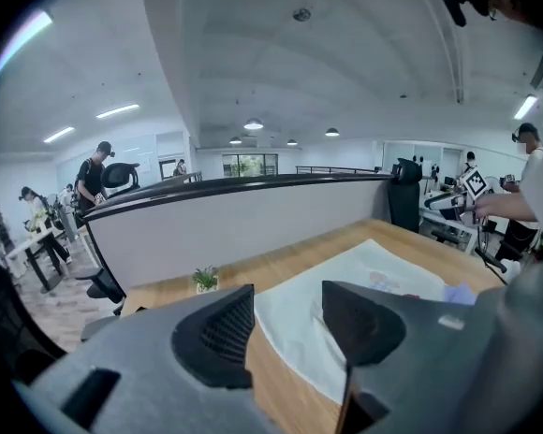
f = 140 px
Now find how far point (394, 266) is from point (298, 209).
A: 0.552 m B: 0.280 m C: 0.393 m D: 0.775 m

C

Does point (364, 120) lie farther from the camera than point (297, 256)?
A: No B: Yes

B

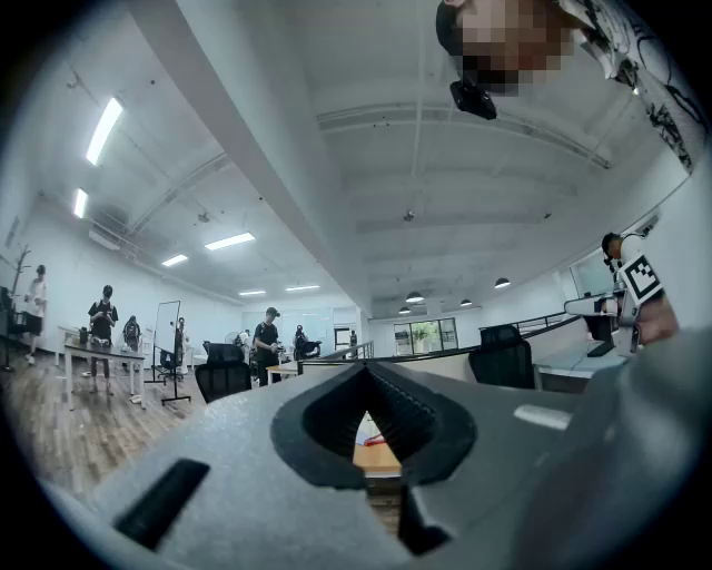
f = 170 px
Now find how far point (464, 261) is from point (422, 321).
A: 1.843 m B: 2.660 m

B

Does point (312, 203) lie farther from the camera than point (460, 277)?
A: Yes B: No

B

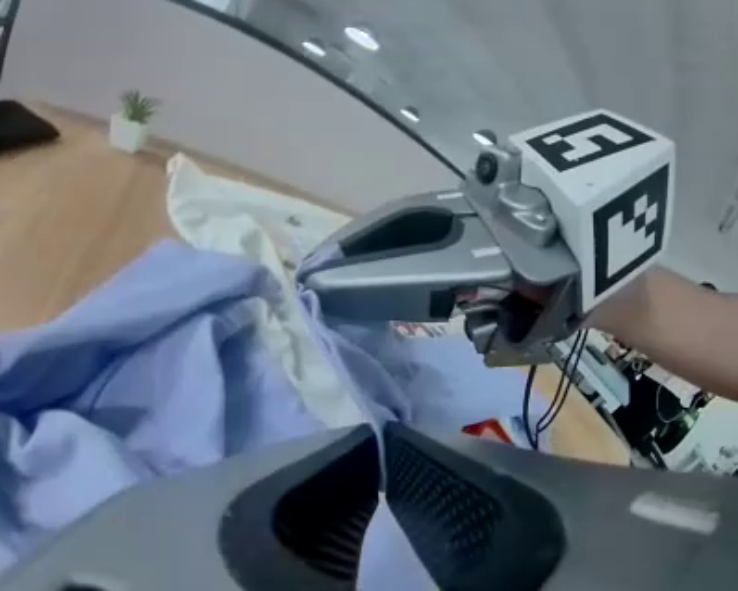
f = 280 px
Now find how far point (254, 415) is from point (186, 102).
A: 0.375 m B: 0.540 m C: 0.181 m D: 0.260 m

B

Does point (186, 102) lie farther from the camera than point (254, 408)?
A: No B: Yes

B

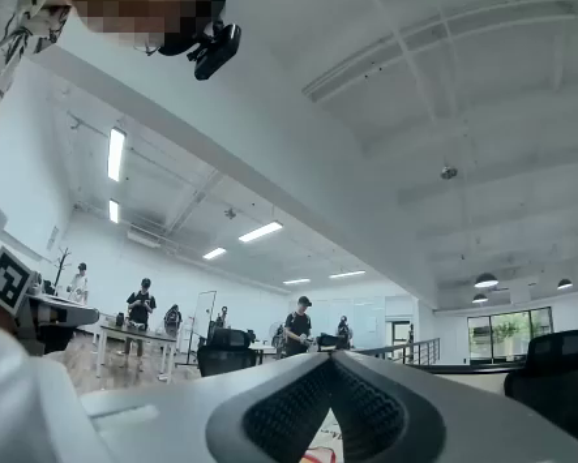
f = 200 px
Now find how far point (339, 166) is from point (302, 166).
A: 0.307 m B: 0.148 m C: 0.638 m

C

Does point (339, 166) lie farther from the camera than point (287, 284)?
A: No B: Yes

A

